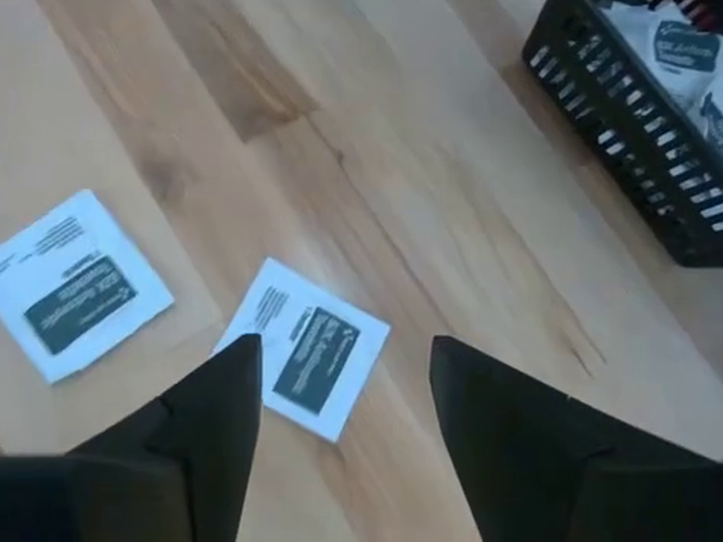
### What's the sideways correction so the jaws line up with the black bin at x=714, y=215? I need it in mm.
154 millimetres to the right.

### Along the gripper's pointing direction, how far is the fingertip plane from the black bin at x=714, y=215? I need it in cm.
About 9.5 centimetres.

